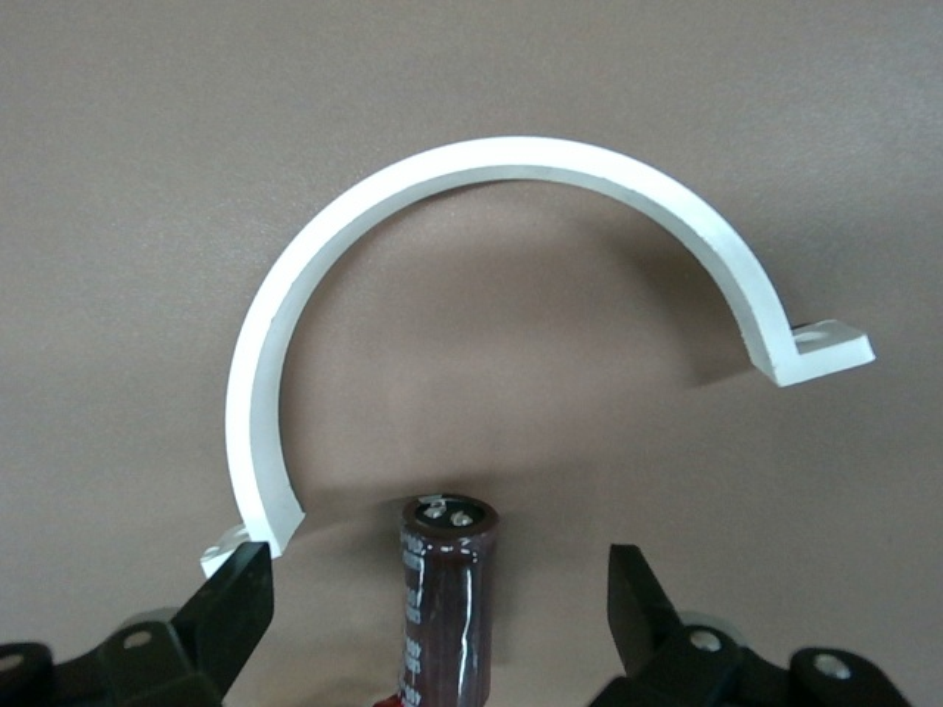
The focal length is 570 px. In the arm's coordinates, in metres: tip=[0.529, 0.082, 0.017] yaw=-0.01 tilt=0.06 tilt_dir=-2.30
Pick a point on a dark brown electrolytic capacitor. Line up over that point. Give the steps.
Dark brown electrolytic capacitor: at (444, 595)
Going straight down, the gripper lands at: (440, 575)
Error right in the picture ≈ 0.001 m
Error up in the picture ≈ -0.005 m
Picture right, in the arm's axes = (cos(yaw), sin(yaw)) = (cos(-0.01), sin(-0.01)) = (1.000, -0.010)
Picture up, in the arm's axes = (-sin(yaw), cos(yaw)) = (0.010, 1.000)
Move = error right × picture right + error up × picture up = 0.001 × (1.000, -0.010) + (-0.005) × (0.010, 1.000) = (0.001, -0.005) m
Target = tip + move = (0.529, 0.082) + (0.001, -0.005) = (0.530, 0.077) m
Length of the move = √(0.001² + (-0.005)²) = 0.005 m
Lined up before the move (within 0.02 m)? 0.005 < 0.02, so yes
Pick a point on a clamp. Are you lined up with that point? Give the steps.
Clamp: at (513, 158)
Going straight down, the gripper lands at: (440, 575)
Error right in the picture ≈ 0.022 m
Error up in the picture ≈ 0.115 m
Picture right, in the arm's axes = (cos(yaw), sin(yaw)) = (cos(-0.01), sin(-0.01)) = (1.000, -0.010)
Picture up, in the arm's axes = (-sin(yaw), cos(yaw)) = (0.010, 1.000)
Move = error right × picture right + error up × picture up = 0.022 × (1.000, -0.010) + 0.115 × (0.010, 1.000) = (0.023, 0.115) m
Target = tip + move = (0.529, 0.082) + (0.023, 0.115) = (0.552, 0.197) m
Length of the move = √(0.023² + 0.115²) = 0.117 m
Lined up (within 0.02 m)? 0.117 ≥ 0.02, so no
